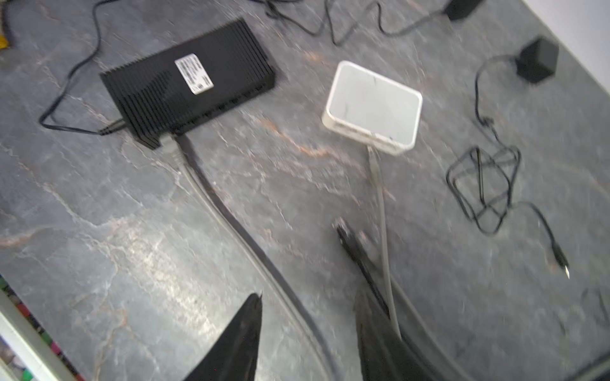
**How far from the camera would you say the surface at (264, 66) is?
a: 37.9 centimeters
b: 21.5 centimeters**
b

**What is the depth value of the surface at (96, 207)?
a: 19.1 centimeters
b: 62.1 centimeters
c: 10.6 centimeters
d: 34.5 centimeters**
a

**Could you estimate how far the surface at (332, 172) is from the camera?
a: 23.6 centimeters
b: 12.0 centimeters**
a

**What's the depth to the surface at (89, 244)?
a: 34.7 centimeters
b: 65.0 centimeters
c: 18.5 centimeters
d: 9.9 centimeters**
c

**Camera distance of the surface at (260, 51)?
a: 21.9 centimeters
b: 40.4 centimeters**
a

